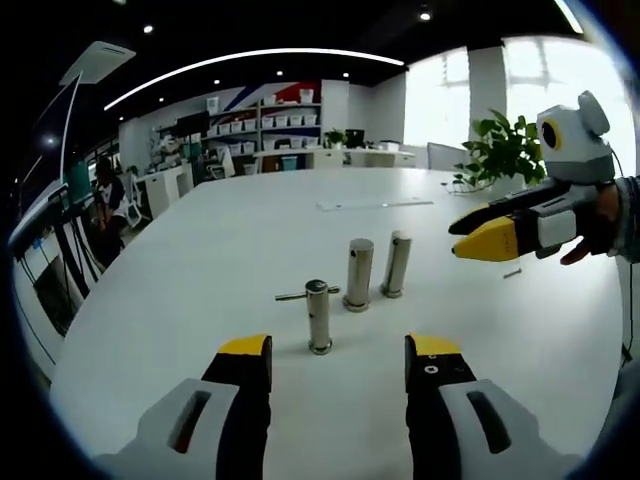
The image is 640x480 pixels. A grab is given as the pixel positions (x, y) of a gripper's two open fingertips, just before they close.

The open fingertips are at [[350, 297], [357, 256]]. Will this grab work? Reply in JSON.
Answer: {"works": true}

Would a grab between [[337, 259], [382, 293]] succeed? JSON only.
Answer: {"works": true}

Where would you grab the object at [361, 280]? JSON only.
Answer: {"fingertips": [[331, 269], [386, 279]]}

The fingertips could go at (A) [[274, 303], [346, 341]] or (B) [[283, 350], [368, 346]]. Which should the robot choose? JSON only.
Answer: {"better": "A", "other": "misses"}

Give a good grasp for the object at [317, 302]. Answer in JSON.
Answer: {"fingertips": [[260, 348], [360, 302]]}

